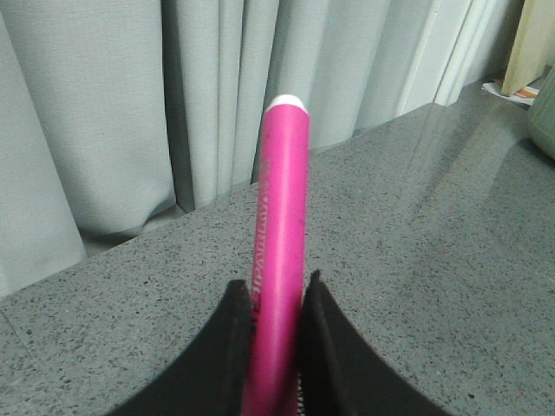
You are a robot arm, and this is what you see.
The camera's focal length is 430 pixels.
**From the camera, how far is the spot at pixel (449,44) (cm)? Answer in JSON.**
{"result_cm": 65.8}

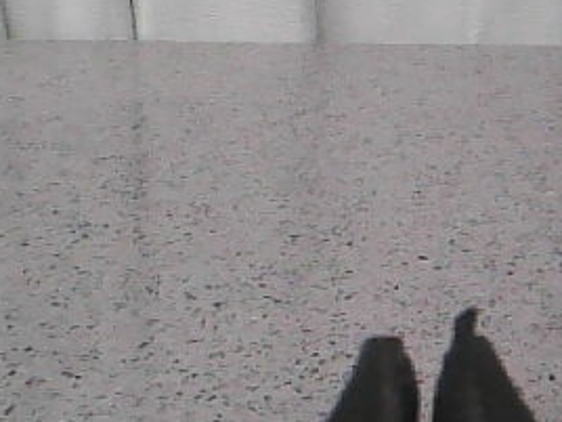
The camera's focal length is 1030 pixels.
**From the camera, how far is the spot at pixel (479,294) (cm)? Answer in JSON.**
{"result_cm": 33.8}

